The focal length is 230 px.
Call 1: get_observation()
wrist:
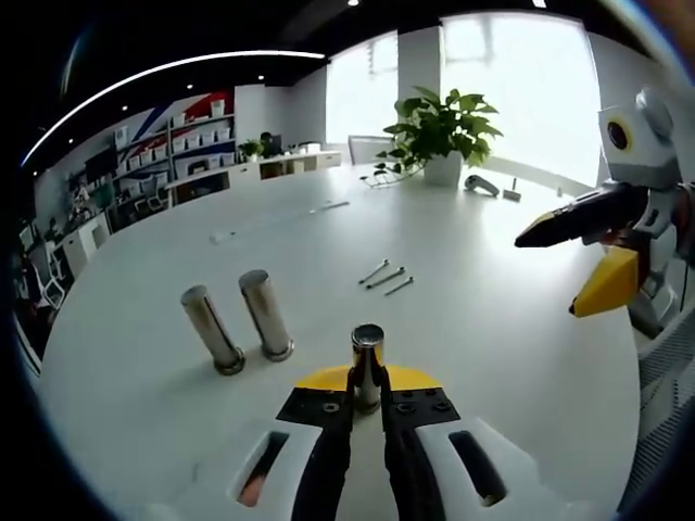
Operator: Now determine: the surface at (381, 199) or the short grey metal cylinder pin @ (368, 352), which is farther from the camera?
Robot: the surface at (381, 199)
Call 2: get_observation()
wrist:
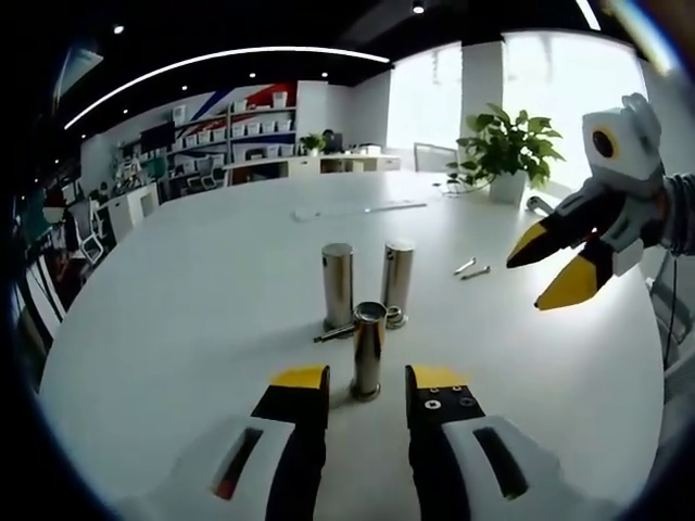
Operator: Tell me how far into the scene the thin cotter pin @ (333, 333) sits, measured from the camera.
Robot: 157 millimeters
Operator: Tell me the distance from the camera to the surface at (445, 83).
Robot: 2407 millimeters
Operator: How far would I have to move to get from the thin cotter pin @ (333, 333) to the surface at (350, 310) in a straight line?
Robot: 20 millimeters
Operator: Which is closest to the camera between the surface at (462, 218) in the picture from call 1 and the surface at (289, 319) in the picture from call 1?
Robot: the surface at (289, 319) in the picture from call 1
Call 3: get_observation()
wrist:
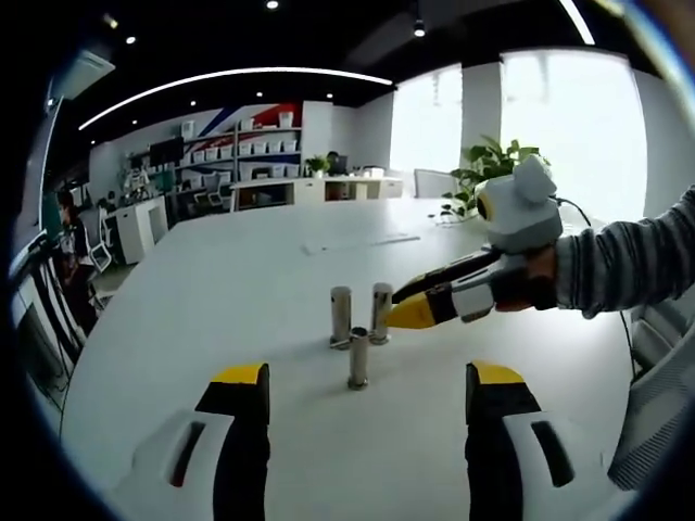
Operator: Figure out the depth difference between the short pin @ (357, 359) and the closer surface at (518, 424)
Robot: 121 millimeters
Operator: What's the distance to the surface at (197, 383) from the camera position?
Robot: 159 millimeters
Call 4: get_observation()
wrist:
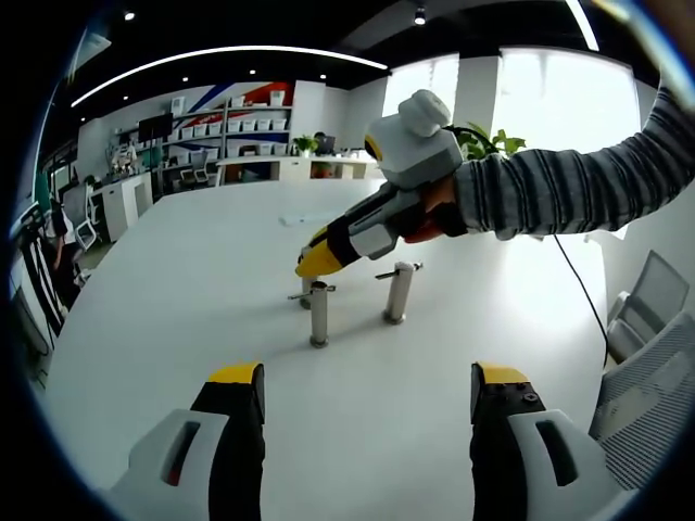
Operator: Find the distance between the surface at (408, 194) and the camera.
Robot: 177 millimeters
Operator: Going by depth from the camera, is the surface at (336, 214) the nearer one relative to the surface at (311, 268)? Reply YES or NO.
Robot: NO
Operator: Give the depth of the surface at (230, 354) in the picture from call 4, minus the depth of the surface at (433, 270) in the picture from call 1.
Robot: -84 millimeters
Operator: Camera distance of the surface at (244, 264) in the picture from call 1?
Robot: 269 millimeters
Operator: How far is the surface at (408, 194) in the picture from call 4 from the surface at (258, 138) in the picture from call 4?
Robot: 5165 millimeters
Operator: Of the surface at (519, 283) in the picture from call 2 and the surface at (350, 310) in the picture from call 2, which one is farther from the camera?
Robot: the surface at (519, 283) in the picture from call 2
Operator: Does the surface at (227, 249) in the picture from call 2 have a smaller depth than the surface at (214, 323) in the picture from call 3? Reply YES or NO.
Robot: NO
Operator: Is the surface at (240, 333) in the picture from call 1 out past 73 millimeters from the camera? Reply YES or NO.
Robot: YES
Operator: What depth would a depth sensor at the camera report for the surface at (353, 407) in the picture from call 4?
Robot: 149 millimeters
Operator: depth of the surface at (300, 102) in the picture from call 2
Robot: 4090 millimeters
